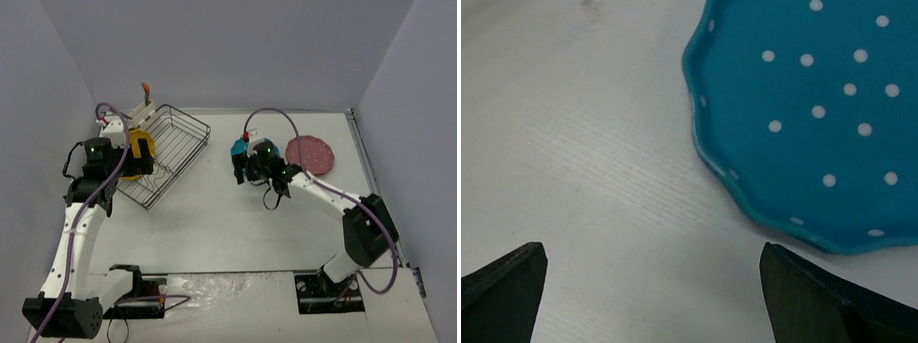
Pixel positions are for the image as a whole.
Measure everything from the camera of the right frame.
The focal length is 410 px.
Question: how much to nudge the hand left or right for the teal blue plate at column 840, row 92
Answer: Right 11cm.

Question: How much reach is still needed along the approach axis to get level with the teal blue plate at column 840, row 92?
Answer: Approx. 12cm.

